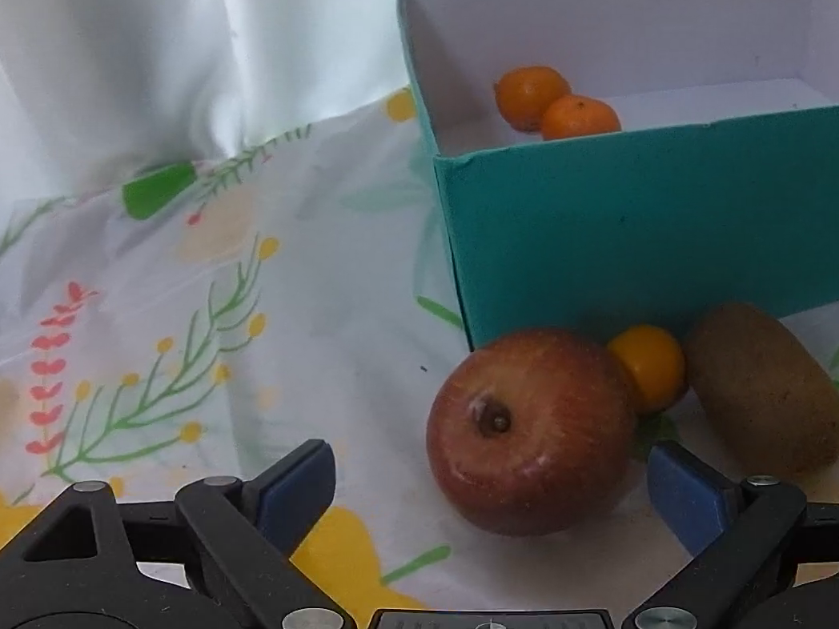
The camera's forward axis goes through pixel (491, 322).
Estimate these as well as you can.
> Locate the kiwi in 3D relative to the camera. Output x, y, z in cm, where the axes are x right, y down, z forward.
9.5, 3.3, 18.1
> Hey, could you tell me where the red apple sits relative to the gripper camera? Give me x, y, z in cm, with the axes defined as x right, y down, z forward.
1.1, 3.6, 16.3
